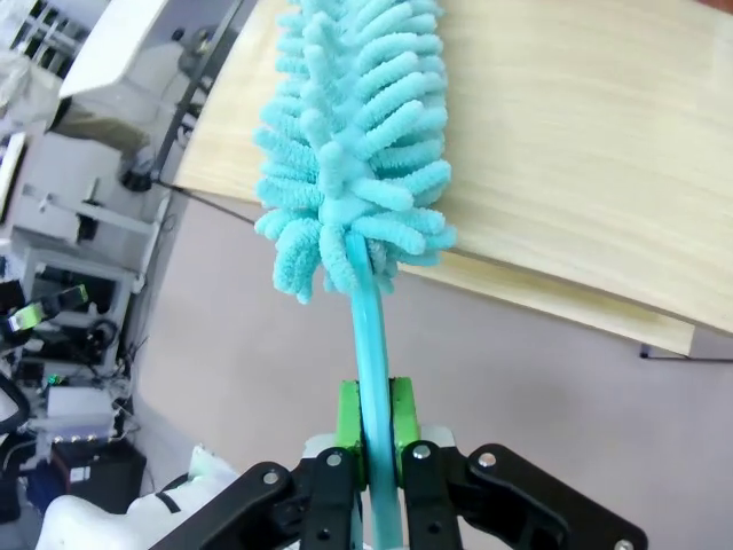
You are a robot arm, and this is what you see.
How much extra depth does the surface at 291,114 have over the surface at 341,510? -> Approx. 5.2 cm.
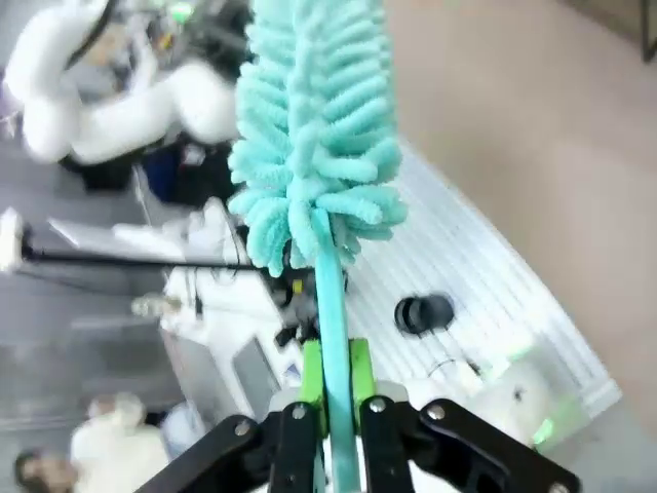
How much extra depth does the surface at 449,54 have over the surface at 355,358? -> Approx. 44.0 cm.
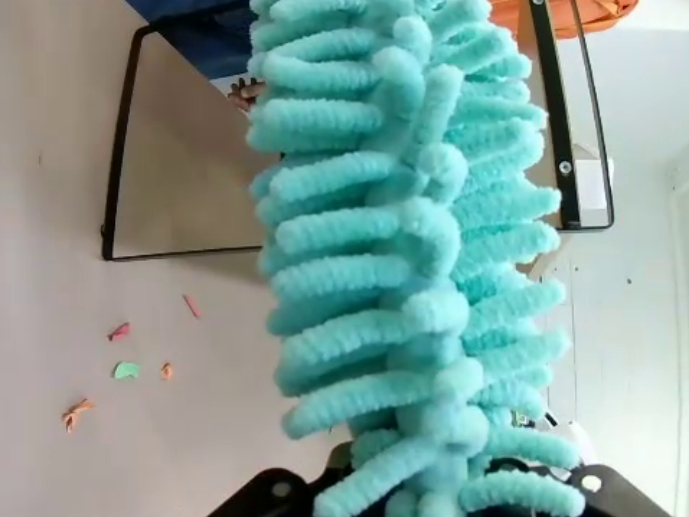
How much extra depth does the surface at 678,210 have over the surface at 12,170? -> Approx. 283.3 cm.
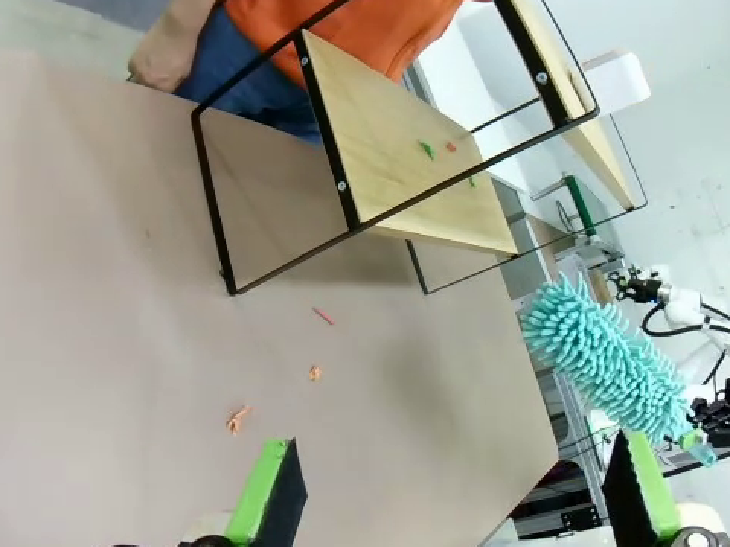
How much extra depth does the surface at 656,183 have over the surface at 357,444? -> Approx. 221.5 cm.
